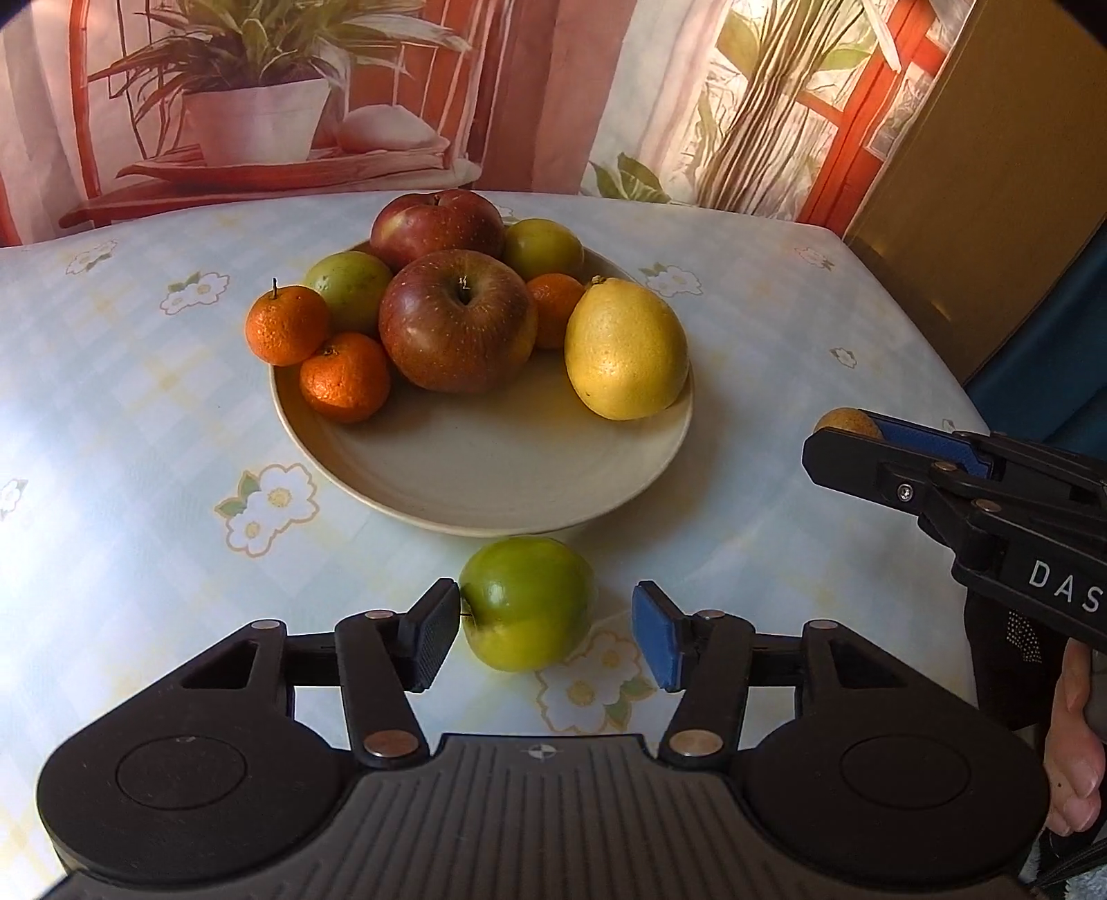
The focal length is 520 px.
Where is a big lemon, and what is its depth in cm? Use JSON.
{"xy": [627, 350], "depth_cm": 20.7}
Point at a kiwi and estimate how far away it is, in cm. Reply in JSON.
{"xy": [841, 423], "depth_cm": 15.5}
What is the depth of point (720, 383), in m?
0.283
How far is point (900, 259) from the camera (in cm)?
56.2
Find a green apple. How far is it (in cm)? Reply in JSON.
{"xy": [526, 603], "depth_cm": 15.3}
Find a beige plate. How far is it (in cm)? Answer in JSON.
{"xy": [485, 485], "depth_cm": 21.4}
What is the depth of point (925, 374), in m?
0.352
